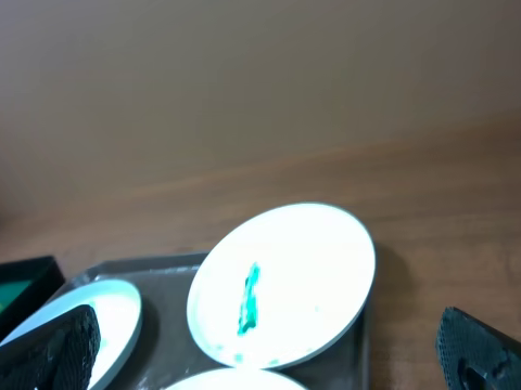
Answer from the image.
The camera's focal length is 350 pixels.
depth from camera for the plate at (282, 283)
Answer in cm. About 34.7 cm.
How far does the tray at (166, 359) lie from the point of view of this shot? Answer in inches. I'd say 12.7 in.
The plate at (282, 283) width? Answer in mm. I'd put it at 180 mm.
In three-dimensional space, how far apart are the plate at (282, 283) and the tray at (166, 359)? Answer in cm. Just about 12.8 cm.
